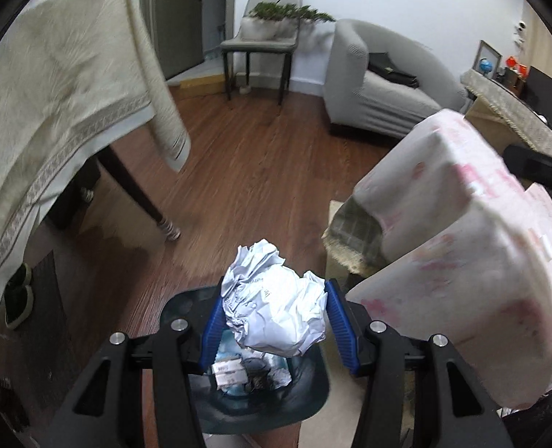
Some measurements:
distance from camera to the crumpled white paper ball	0.094 meters.
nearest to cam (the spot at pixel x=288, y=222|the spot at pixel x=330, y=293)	The spot at pixel x=330, y=293.
